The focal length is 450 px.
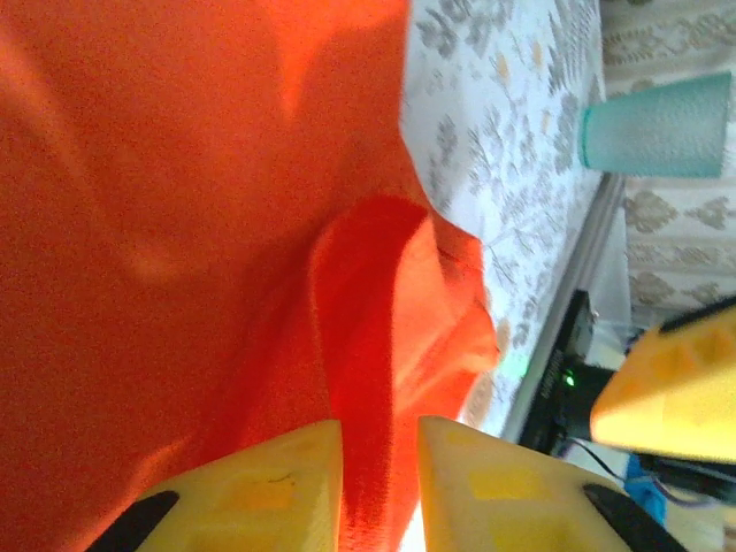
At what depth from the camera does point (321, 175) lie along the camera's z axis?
0.137 meters

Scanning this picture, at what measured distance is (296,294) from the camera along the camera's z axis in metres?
0.120

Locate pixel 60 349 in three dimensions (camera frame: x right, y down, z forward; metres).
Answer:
(-0.063, 0.015, 0.090)

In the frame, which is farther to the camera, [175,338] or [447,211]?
[447,211]

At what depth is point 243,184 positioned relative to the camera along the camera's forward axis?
11.7 cm

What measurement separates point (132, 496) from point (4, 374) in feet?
0.133

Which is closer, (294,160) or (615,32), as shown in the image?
(294,160)

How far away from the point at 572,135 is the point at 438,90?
215 mm

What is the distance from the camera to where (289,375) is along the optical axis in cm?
10.9

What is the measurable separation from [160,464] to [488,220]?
0.656 feet

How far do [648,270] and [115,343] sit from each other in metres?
0.665

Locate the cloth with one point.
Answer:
(375, 345)

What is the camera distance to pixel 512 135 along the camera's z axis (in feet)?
0.874

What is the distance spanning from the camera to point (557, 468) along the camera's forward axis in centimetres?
6.8

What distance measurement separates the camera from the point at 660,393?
0.129m

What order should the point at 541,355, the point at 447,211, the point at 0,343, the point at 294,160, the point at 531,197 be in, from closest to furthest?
the point at 0,343, the point at 294,160, the point at 447,211, the point at 531,197, the point at 541,355

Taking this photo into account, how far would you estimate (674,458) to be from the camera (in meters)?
0.291

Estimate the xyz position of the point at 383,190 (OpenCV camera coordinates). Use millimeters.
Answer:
(4, -30, 158)
